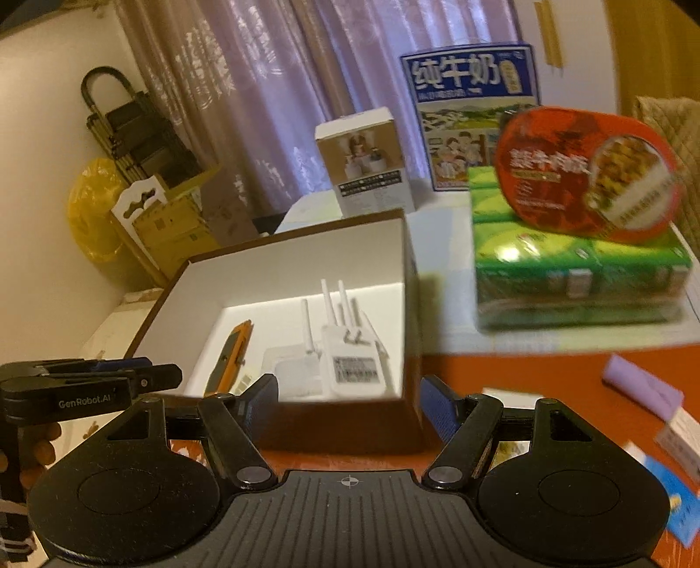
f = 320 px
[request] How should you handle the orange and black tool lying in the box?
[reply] Hold its handle, away from any blade.
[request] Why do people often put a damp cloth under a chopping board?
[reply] It stops the board from slipping while they cut.
[request] Estimate the distance between the camera and the point at (130, 306). (Unit: centimetres) Round it.
[reply] The point at (130, 306) sits 133 centimeters from the camera.
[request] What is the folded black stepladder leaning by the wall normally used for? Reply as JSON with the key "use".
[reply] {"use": "reaching high places"}
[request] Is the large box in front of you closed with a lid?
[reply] No, it's open.
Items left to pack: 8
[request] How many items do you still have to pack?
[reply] 8 items
